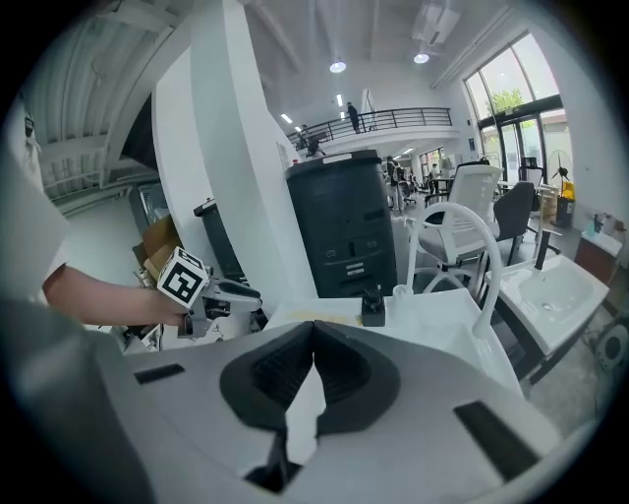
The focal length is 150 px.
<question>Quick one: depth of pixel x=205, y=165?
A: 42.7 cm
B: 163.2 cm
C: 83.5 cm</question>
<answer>A</answer>
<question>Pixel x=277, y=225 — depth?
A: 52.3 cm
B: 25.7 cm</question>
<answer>A</answer>
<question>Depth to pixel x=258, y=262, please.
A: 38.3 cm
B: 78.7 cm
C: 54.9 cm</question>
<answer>C</answer>
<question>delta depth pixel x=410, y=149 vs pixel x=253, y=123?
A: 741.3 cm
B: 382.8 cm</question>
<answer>B</answer>
